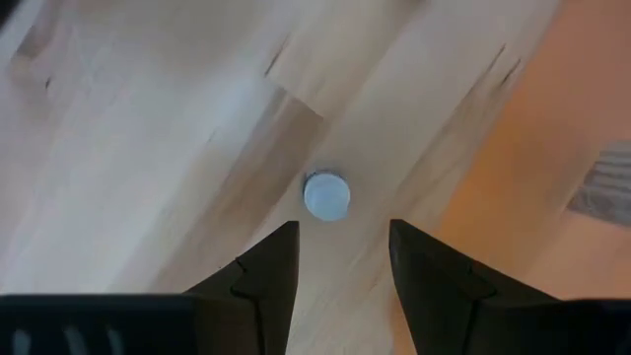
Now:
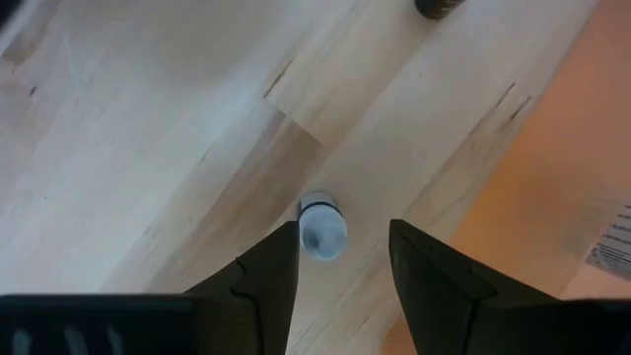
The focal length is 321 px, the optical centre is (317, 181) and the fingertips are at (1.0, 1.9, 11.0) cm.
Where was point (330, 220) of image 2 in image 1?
[334, 185]
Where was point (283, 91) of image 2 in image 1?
[282, 69]
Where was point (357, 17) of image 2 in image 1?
out of view
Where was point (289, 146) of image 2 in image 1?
[291, 121]
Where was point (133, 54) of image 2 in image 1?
[137, 44]
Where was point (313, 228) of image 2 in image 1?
[318, 193]
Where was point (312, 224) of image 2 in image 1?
[317, 190]
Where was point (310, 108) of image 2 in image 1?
[309, 85]
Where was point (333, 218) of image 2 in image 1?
[337, 183]
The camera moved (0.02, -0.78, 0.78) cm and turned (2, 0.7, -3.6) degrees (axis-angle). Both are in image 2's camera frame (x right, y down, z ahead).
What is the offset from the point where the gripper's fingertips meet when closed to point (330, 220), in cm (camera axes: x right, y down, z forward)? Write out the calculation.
In image 1: (334, 185)
Lens distortion: small
Corrected for the turn = (334, 185) rotated by (-2, -0.7, 3.6) degrees = (329, 197)
Parallax in y = 197 - 220 = -23 px
Pixels from centre = 197 - 181 = 16 px
Depth = (focal length * move down - pixels from centre * move ahead) / parallax = (321 * (-0.78) - 16 * 0.78) / (-23) = (-250.38 - 12.48) / (-23) = -262.86 / (-23) = 11.4 cm
Right of the camera = (x - centre x) * depth / focal length = (330 - 317) * 11.4 / 321 = 0.5 cm
Down from the camera = (y - centre y) * depth / focal length = (220 - 181) * 11.4 / 321 = 1.4 cm
From the fingertips = (right, down, depth) - fingertips = (0.5, 1.4, 11.4) - (1.0, 1.9, 11.0) = (-0.5, -0.5, 0.4) cm
Is that point where the fingertips would close? maybe
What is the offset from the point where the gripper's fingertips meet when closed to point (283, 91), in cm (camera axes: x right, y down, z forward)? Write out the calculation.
In image 1: (282, 69)
Lens distortion: small
Corrected for the turn = (282, 69) rotated by (-2, -0.7, 3.6) degrees = (285, 79)
Parallax in y = 79 - 91 = -12 px
Pixels from centre = 79 - 181 = -102 px
Depth = (focal length * move down - pixels from centre * move ahead) / parallax = (321 * (-0.78) - (-102) * 0.78) / (-12) = (-250.38 - (-79.56)) / (-12) = -170.82 / (-12) = 14.2 cm
Right of the camera = (x - centre x) * depth / focal length = (283 - 317) * 14.2 / 321 = -1.5 cm
Down from the camera = (y - centre y) * depth / focal length = (91 - 181) * 14.2 / 321 = -4.0 cm
From the fingertips = (right, down, depth) - fingertips = (-1.5, -4.0, 14.2) - (1.0, 1.9, 11.0) = (-2.5, -5.9, 3.2) cm
Is that point where the fingertips would close? no
